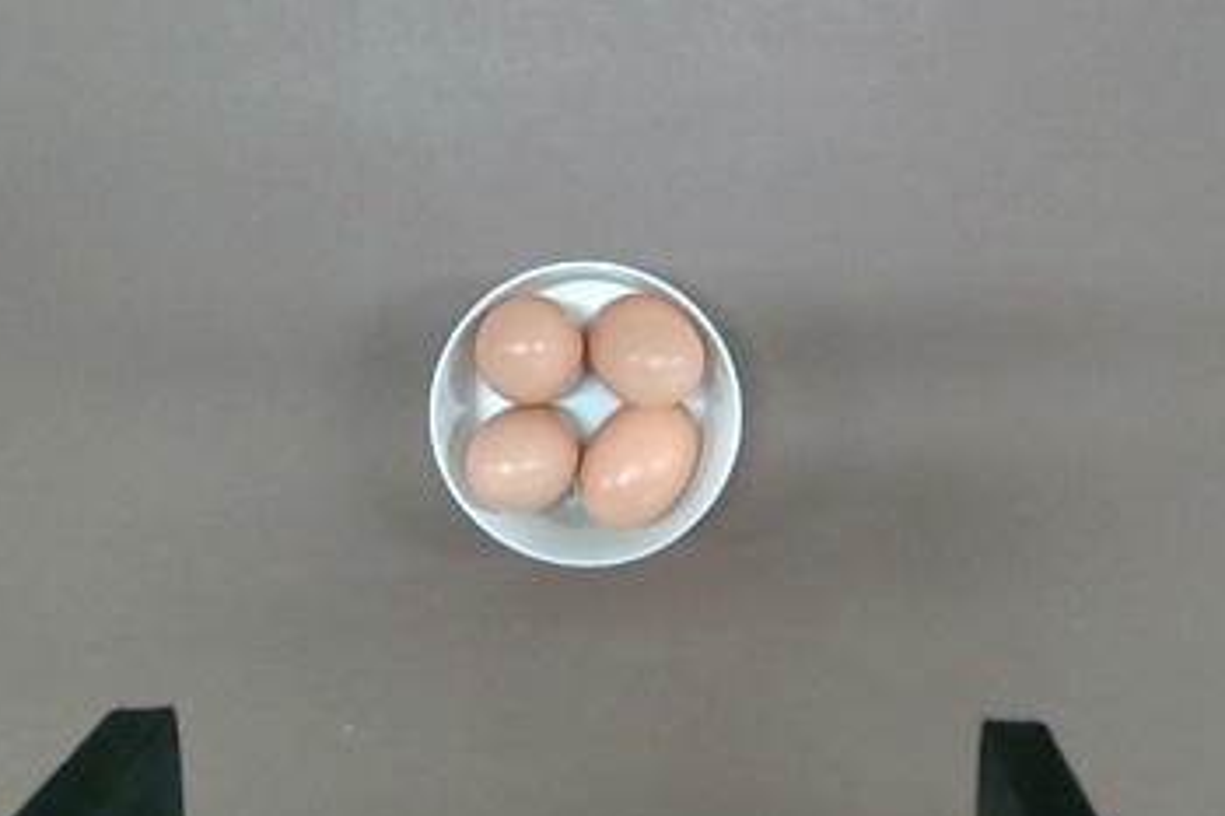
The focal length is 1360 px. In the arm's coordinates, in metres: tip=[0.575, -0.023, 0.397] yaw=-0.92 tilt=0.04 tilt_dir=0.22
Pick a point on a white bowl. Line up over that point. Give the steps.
White bowl: pixel (708, 457)
Where the gripper would land: (629, 334)
Offset right in the picture ≈ 0.030 m
Offset up in the picture ≈ -0.050 m
Picture right, in the arm's axes = (cos(yaw), sin(yaw)) = (cos(-0.92), sin(-0.92)) = (0.606, -0.796)
Picture up, in the arm's axes = (-sin(yaw), cos(yaw)) = (0.796, 0.606)
Move = offset right * picture right + offset up * picture up = 0.030 * (0.606, -0.796) + (-0.050) * (0.796, 0.606) = (-0.022, -0.054) m
Goal = tip + move = (0.575, -0.023) + (-0.022, -0.054) = (0.553, -0.077) m
Length of the move = sqrt((-0.022)^2 + (-0.054)^2) = 0.058 m
Already lined up (within 0.02 m)? 0.058 >= 0.02, so no
